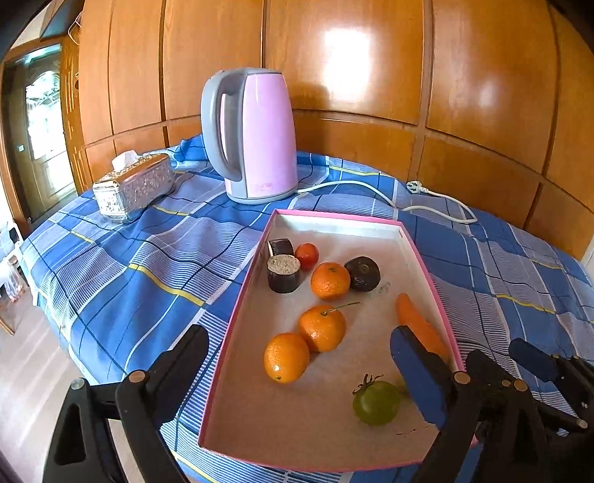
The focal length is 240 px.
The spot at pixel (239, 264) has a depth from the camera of 11.1 in.
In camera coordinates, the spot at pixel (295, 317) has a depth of 8.5 in.
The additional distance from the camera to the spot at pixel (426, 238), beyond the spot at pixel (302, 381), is 7.1 in.
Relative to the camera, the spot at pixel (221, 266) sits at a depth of 10.9 in.
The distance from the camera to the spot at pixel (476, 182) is 17.8 in.
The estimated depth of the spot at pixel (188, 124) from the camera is 24.9 in.
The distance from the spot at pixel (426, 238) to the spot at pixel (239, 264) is 11.3 in.
